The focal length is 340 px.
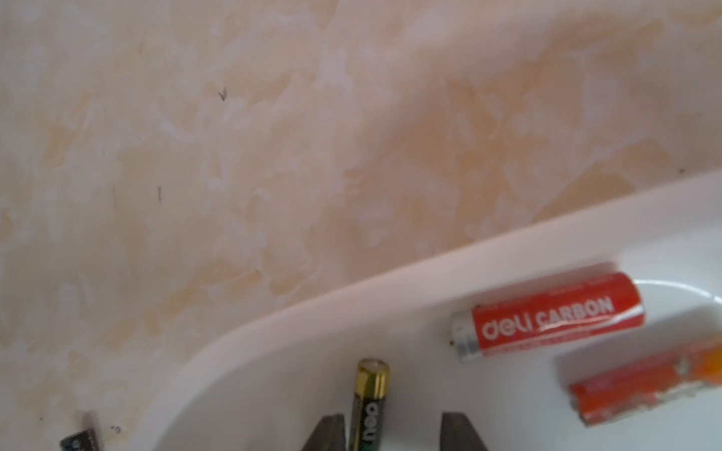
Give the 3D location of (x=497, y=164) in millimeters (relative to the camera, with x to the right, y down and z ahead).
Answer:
(45, -19, 108)

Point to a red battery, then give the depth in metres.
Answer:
(548, 317), 0.088 metres

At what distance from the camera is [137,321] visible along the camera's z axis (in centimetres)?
15.3

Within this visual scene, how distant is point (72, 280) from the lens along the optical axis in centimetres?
16.8

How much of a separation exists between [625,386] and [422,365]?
57 millimetres

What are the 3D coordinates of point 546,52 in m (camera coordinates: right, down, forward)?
(0.060, -0.052, 0.107)

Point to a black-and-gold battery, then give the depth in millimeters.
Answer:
(367, 433), 104 millimeters

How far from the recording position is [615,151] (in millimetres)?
97

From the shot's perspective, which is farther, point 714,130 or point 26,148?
point 26,148

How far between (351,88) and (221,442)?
0.450 feet

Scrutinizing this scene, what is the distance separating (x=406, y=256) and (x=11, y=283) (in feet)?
0.651

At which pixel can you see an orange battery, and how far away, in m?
[664,378], 0.081 m

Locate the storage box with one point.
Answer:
[424,268]

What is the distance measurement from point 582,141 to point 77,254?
0.700 ft

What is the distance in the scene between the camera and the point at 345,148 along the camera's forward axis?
127 mm

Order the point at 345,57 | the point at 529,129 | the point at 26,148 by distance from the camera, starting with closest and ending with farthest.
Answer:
the point at 529,129, the point at 345,57, the point at 26,148

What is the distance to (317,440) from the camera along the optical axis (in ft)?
0.266

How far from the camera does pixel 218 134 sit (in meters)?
0.147

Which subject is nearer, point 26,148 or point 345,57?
point 345,57

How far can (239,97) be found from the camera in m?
0.145

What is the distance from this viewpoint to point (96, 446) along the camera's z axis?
15.4cm
